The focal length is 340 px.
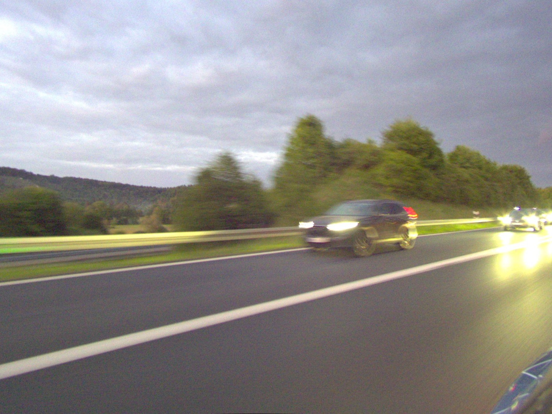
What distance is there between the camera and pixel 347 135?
137ft

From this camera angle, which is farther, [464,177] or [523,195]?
[523,195]

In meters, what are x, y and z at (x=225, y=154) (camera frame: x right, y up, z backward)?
(-4.81, 4.74, -31.87)

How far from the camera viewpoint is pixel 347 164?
38.8 meters

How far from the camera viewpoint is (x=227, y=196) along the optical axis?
30606 millimetres

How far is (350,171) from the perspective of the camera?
36.8m

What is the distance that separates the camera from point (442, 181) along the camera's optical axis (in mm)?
38041

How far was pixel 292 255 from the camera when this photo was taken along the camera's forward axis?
32.4 feet

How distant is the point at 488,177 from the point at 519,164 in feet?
84.6

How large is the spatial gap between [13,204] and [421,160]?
58.1m

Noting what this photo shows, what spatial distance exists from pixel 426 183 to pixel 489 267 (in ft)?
97.2

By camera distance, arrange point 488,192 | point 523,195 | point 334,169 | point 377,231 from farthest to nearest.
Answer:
point 523,195 > point 488,192 > point 334,169 > point 377,231

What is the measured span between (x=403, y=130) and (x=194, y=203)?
2445 cm

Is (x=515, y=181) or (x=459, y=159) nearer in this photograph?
(x=459, y=159)

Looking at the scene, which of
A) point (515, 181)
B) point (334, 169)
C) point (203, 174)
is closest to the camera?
point (203, 174)

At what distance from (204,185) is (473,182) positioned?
3229 centimetres

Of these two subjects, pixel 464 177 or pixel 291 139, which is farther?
pixel 464 177

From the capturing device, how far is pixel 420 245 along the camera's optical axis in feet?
43.1

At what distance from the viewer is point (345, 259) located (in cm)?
915

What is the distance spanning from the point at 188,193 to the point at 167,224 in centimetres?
838

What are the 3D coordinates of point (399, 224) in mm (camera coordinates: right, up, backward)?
(3906, -521, -11115)

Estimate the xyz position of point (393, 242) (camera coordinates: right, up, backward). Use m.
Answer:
(3.66, -1.07, -10.98)

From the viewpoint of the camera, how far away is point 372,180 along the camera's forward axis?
1392 inches
